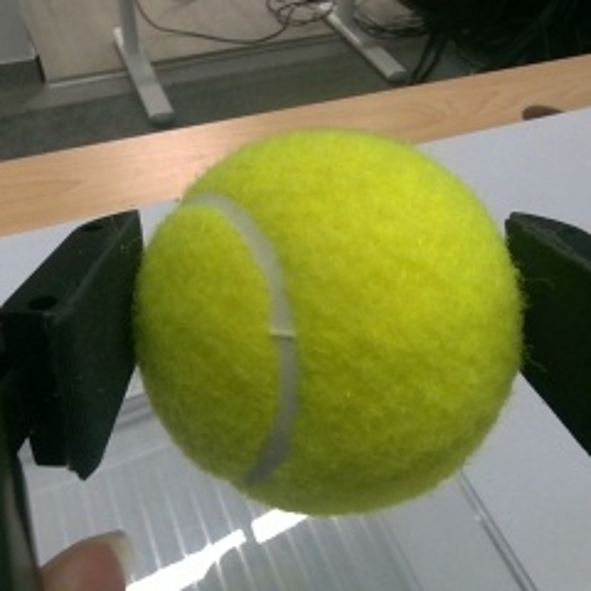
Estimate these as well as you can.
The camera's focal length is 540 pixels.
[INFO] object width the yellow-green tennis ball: 6.7 cm.
